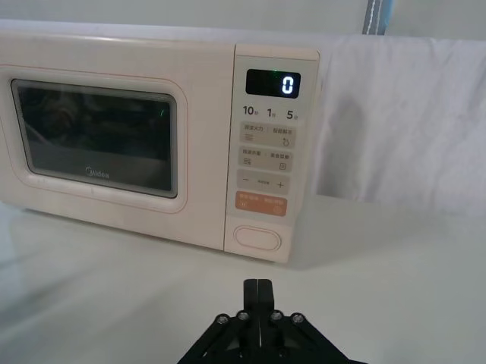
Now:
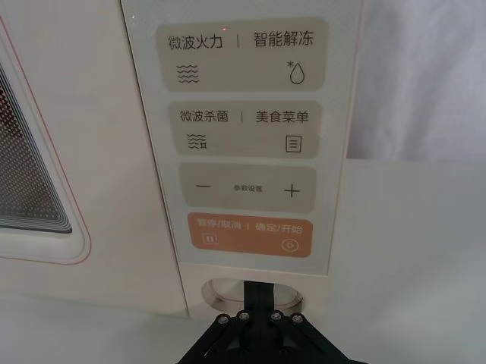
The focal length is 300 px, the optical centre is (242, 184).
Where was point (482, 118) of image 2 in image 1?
[415, 180]
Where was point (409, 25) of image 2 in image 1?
[368, 117]
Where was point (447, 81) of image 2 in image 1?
[392, 153]
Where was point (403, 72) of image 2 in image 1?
[364, 144]
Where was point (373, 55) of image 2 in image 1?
[345, 131]
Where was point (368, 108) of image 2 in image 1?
[341, 164]
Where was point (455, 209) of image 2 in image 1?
[379, 228]
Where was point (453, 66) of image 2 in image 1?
[395, 145]
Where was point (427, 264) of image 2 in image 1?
[352, 249]
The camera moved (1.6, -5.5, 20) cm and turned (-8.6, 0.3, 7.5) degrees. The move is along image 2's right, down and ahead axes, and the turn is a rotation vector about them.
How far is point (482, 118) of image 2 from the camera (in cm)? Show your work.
Same point in image 1: (415, 180)
Lens distortion: small
With the camera's turn undone = (415, 180) rotated by (8.6, -0.3, -7.5) degrees = (411, 112)
Disparity in x = 411 − 482 = -71 px
Pixels from centre = 411 − 242 = 169 px
Depth = (focal length × move right − pixels from centre × move ahead) ÷ disparity = (300 × 1.6 − 169 × 20) ÷ (-71) = (480 − 3380) ÷ (-71) = -2900 ÷ (-71) = 40.8 cm
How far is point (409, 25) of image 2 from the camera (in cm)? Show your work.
Same point in image 1: (368, 117)
Lens distortion: small
With the camera's turn undone = (368, 117) rotated by (8.6, -0.3, -7.5) degrees = (359, 51)
Disparity in x = 359 − 409 = -50 px
Pixels from centre = 359 − 242 = 117 px
Depth = (focal length × move right − pixels from centre × move ahead) ÷ disparity = (300 × 1.6 − 117 × 20) ÷ (-50) = (480 − 2340) ÷ (-50) = -1860 ÷ (-50) = 37.2 cm
